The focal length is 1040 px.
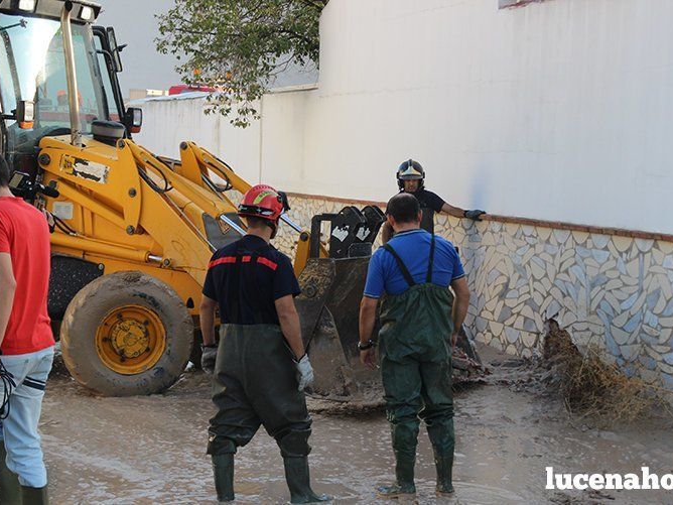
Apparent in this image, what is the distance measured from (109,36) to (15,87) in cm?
157

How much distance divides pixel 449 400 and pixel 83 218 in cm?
407

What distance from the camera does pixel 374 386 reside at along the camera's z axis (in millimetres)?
7970

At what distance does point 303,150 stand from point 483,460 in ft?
28.0

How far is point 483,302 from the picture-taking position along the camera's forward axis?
1038 cm

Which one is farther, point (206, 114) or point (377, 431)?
point (206, 114)

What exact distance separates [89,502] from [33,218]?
6.14 feet

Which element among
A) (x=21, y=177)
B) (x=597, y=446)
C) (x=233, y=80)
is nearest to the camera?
(x=597, y=446)

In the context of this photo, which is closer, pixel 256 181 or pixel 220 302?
pixel 220 302

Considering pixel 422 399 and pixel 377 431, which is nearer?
pixel 422 399

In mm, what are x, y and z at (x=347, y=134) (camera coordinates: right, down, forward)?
(138, -1535, 13548)

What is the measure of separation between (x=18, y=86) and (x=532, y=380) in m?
4.99

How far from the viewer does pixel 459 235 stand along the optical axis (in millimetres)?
10851

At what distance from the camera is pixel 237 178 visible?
9.13 metres

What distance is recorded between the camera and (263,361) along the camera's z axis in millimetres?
5771

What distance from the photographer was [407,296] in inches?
243

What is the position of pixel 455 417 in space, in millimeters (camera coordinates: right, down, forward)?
(916, 1268, 7989)

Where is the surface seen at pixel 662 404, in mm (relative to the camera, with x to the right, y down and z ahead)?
(2432, 1135, 7775)

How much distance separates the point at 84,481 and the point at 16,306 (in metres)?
1.81

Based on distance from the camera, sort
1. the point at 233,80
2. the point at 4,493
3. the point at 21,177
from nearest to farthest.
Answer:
the point at 4,493, the point at 21,177, the point at 233,80

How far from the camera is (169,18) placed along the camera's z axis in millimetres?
15003

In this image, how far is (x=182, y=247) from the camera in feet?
28.2

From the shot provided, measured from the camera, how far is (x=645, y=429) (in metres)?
7.51
